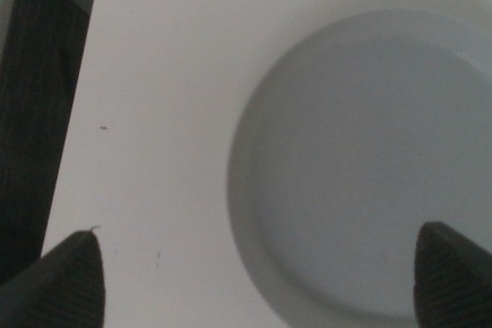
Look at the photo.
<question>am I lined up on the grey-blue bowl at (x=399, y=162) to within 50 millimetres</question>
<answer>Nope</answer>
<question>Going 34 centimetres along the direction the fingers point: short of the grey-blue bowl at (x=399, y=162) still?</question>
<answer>Nope</answer>
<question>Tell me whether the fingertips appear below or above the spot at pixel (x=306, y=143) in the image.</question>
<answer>Below</answer>
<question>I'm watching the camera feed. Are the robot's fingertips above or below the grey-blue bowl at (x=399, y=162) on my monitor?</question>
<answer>Below</answer>
